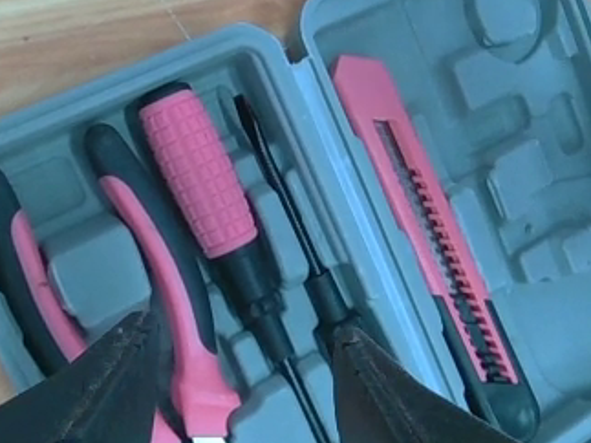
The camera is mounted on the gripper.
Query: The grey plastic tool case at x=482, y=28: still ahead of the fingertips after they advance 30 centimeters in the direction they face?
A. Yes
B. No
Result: B
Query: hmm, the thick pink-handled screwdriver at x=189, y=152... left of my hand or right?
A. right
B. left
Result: B
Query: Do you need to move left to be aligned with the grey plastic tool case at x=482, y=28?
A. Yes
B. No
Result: B
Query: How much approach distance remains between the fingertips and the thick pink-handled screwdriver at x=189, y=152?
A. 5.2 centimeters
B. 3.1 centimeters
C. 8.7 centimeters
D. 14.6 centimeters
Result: C
